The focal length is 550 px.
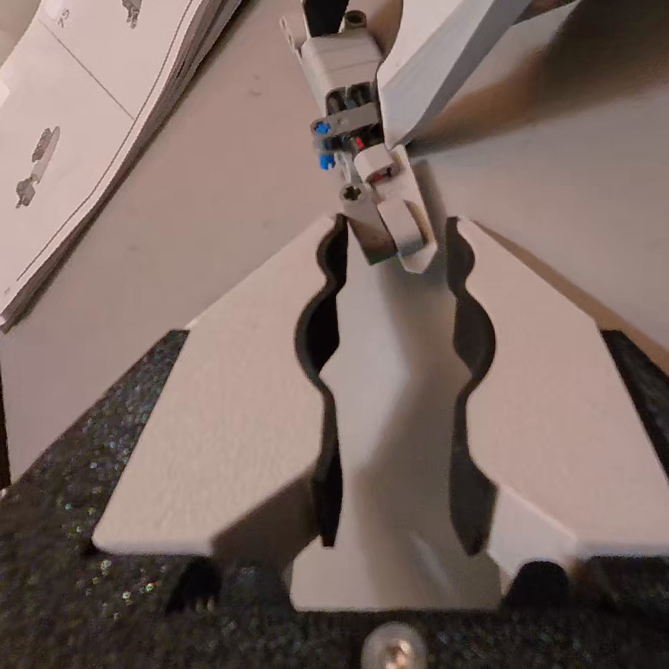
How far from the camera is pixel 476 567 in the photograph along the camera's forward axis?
135 millimetres

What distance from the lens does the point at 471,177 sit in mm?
148

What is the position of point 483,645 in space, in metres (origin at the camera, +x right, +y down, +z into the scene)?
(0.015, 0.028, 0.053)

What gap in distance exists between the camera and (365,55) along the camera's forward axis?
0.162m

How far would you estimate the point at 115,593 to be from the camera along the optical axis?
0.213 feet

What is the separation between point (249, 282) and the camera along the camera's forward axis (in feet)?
0.358

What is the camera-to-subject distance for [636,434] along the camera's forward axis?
0.242ft

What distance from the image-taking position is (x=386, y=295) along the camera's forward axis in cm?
15.8

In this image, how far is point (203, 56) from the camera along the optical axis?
8.35 inches

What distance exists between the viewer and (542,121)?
0.458ft
